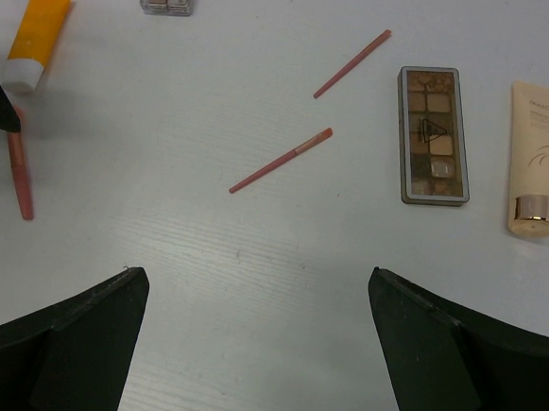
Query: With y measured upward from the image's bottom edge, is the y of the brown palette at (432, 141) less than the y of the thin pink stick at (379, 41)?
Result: yes
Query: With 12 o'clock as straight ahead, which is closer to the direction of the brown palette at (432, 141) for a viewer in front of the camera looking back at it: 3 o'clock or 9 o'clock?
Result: 9 o'clock
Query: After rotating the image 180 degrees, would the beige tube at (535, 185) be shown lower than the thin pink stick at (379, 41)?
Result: no
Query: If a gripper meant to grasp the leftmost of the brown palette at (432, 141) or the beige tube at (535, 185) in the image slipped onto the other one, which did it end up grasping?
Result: the beige tube
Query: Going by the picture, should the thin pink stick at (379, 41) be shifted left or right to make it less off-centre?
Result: left
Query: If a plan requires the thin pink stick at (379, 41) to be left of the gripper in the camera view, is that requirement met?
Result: no
